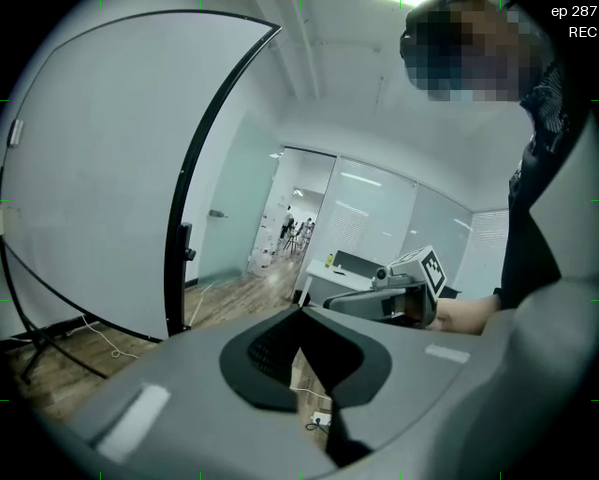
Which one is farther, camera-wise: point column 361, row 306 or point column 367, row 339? Point column 361, row 306 is farther.
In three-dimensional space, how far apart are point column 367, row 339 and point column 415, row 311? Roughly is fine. 0.17 metres or so.
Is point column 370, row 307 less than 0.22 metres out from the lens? yes
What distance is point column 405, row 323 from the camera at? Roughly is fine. That's 0.16 metres.
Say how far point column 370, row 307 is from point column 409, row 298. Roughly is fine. That's roughly 0.07 metres.
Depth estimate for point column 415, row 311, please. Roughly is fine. Somewhere near 0.16 metres.
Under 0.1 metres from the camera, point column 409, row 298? no
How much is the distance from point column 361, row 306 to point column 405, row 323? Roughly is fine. About 0.08 metres, straight-line.
